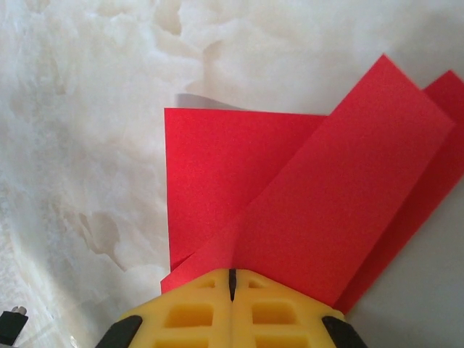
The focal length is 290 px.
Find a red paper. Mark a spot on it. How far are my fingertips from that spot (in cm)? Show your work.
Where the fingertips would meet: at (234, 284), depth ≈ 9.3 cm
Red paper: at (328, 206), depth ≈ 7.0 cm
Ahead = object depth - fingertip depth = 7.0 - 9.3 = -2.3 cm
Right of the fingertips ≈ 2.3 cm
Down from the fingertips ≈ -2.8 cm
Total distance = sqrt(ahead^2 + right^2 + down^2) = sqrt((-2.3)^2 + 2.3^2 + (-2.8)^2) = 4.3 cm
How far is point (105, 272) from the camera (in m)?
0.153
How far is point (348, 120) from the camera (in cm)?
6.3
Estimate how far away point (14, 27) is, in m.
0.167
